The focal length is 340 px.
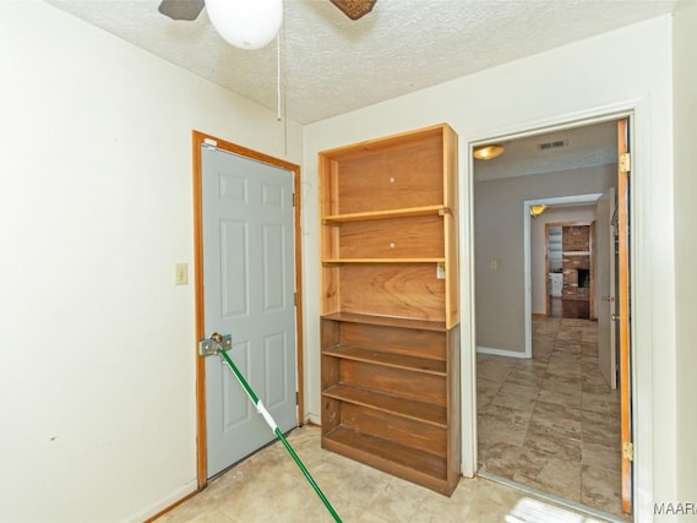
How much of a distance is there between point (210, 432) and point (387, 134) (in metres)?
2.23

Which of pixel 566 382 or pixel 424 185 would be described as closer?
pixel 424 185

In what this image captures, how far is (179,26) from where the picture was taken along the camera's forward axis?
1.56 metres

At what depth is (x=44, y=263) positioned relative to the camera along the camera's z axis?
1.39 m

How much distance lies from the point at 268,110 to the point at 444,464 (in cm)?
260

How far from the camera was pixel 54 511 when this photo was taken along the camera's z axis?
55.3 inches

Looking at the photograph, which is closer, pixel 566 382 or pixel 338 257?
pixel 338 257

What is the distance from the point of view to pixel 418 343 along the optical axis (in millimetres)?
2226

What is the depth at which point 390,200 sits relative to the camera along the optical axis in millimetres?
2339

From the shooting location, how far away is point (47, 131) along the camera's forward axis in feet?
4.60

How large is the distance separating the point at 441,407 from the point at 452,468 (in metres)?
0.32

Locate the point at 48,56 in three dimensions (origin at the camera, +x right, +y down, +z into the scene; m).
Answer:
(-1.26, -0.86, 1.40)

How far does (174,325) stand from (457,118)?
2.05 metres

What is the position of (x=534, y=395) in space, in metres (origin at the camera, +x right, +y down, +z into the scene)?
(1.80, 1.29, 3.38)

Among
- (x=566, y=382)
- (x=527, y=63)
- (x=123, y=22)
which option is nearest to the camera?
(x=123, y=22)

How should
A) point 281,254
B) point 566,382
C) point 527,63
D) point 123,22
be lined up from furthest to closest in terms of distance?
point 566,382
point 281,254
point 527,63
point 123,22

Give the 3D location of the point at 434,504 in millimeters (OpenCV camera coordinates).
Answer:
(460, 1309, 1866)

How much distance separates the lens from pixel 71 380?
4.82ft

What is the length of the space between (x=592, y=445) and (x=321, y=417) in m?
1.91

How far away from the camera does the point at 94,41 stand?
155cm

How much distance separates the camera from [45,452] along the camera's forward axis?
139 cm

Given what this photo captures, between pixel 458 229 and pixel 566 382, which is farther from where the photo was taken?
pixel 566 382

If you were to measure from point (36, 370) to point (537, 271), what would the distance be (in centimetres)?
844
